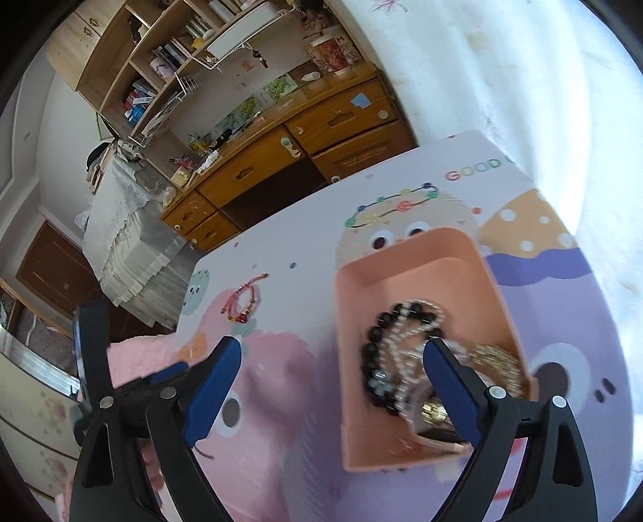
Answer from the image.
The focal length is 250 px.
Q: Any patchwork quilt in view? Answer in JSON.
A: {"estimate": false}
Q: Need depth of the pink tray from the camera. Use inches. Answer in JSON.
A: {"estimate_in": 8}
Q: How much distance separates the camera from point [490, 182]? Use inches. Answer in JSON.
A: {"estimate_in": 10}
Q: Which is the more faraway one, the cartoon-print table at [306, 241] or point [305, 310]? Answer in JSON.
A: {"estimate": "cartoon-print table at [306, 241]"}
